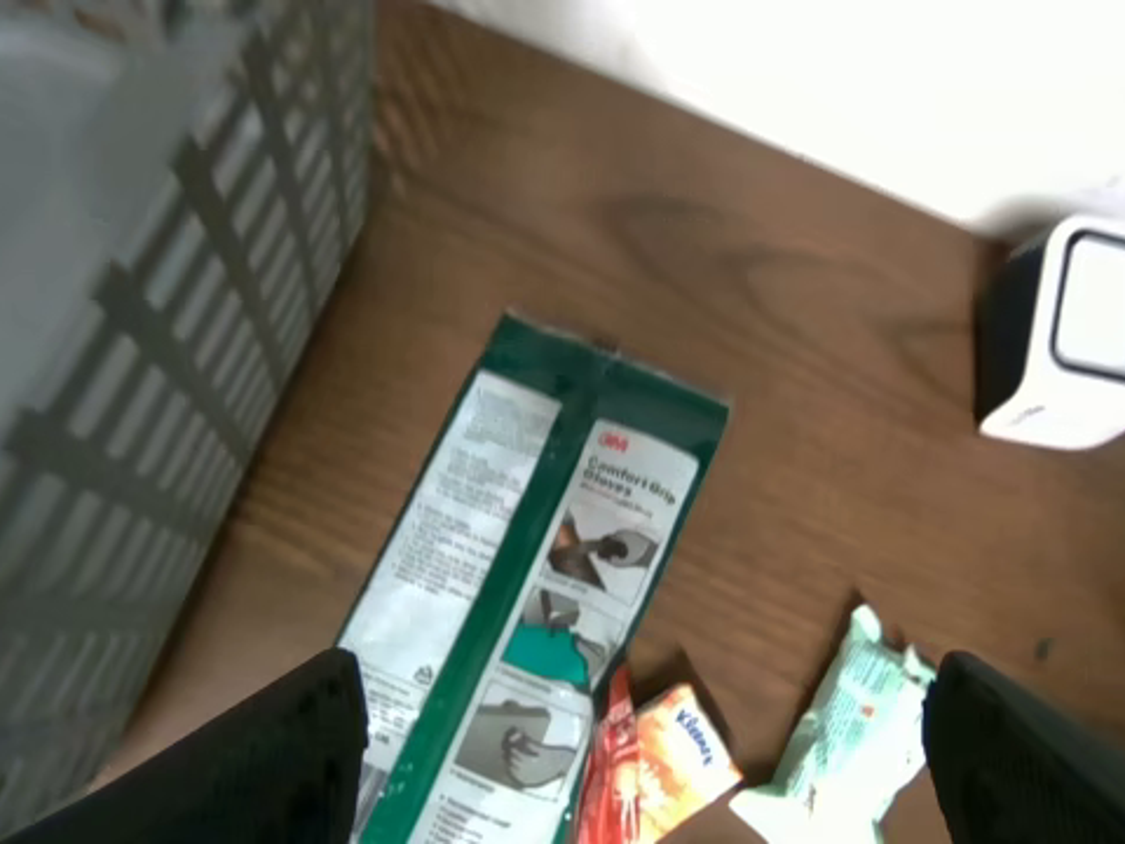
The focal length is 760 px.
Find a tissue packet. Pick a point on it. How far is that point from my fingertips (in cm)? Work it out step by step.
Where the fingertips would meet: pixel (633, 692), depth ≈ 9.5 cm
Tissue packet: pixel (851, 760), depth ≈ 37.1 cm
Forward = object depth − fingertip depth = 37.1 − 9.5 = 27.6 cm
Right of the fingertips ≈ 10.4 cm
Down from the fingertips ≈ 13.2 cm
Total distance = √(forward² + right² + down²) = √(27.6² + 10.4² + 13.2²) = 32.3 cm
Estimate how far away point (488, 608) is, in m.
0.371
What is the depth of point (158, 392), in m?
0.208
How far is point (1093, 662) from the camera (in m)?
0.458
